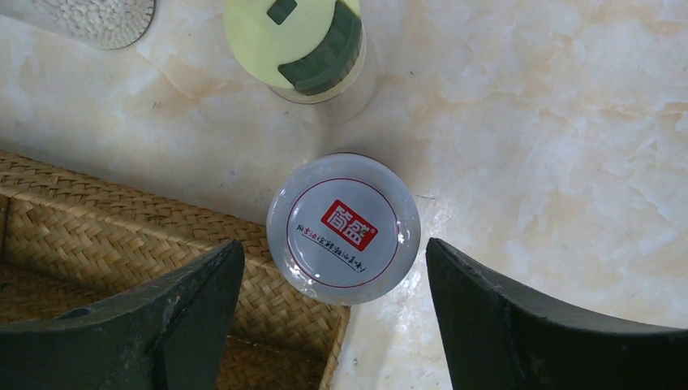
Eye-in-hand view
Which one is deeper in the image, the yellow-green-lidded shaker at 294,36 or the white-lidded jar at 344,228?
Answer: The white-lidded jar, by depth.
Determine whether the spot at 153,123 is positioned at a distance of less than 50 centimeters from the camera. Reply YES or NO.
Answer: YES.
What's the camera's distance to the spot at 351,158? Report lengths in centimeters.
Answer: 13.5 centimeters, roughly.
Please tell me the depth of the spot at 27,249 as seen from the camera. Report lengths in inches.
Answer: 9.9 inches.
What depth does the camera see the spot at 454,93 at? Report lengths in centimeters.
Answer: Depth: 21.8 centimeters.
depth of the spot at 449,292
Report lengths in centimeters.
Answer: Looks like 11.8 centimeters.
